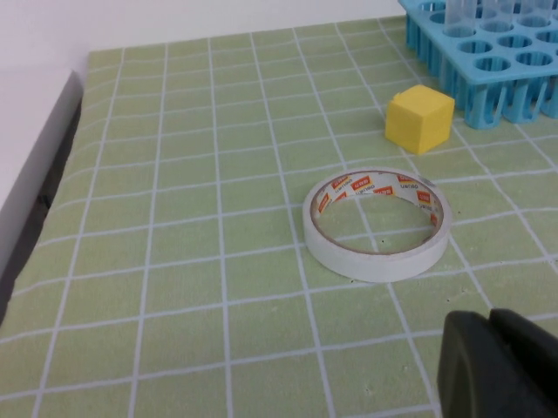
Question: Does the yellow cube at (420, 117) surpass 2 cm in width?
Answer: Yes.

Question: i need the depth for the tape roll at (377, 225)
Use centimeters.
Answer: Approximately 35.3 cm.

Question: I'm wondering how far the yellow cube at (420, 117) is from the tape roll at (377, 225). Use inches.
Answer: Approximately 3.7 in.

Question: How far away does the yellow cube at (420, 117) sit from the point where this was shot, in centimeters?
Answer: Approximately 39.0 cm.

